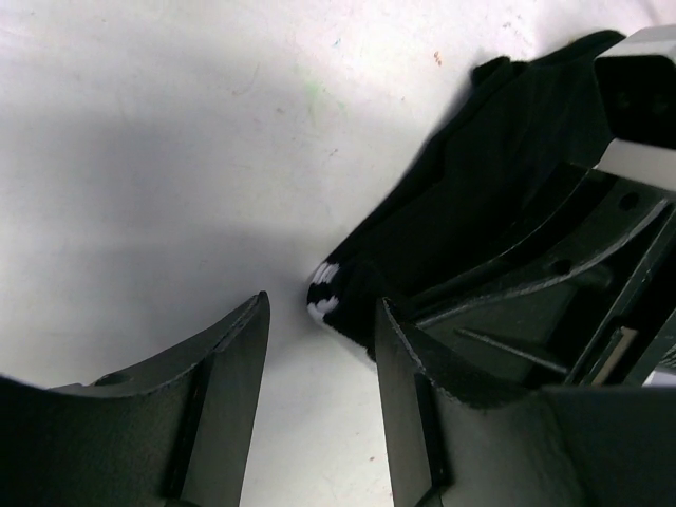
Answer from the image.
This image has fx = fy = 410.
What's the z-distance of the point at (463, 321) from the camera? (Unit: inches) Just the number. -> 6.6
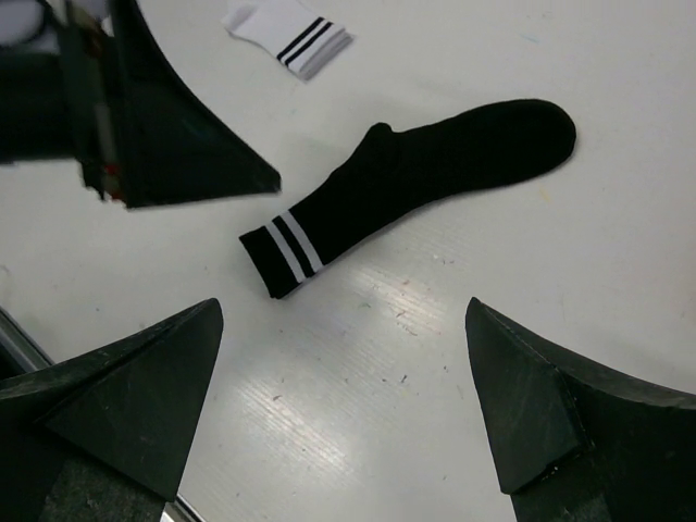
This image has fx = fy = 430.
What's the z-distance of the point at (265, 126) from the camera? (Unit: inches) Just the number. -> 18.2
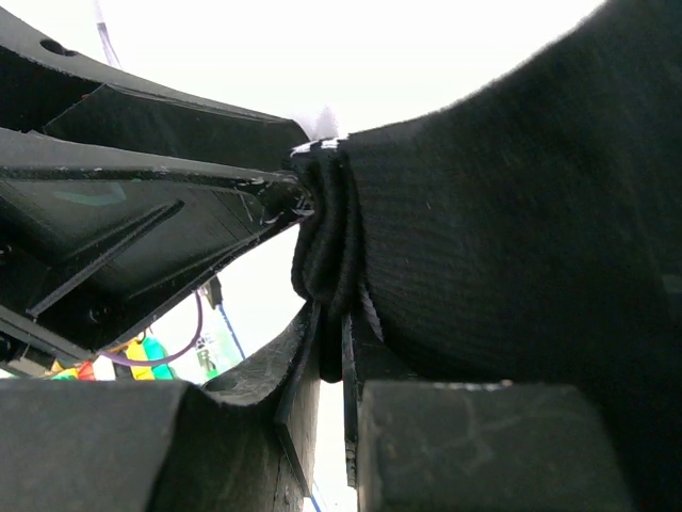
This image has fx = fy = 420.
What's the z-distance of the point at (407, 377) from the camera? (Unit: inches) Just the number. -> 3.1
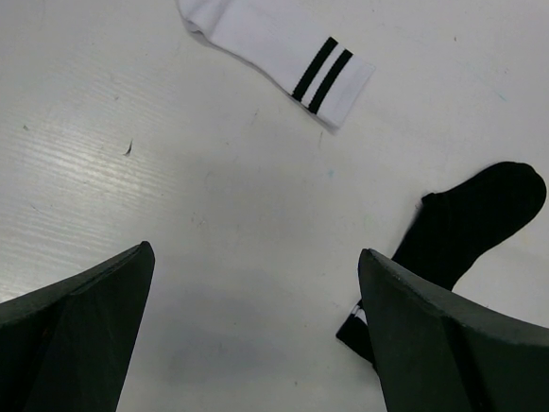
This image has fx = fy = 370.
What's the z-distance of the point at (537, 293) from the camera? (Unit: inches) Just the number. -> 17.3
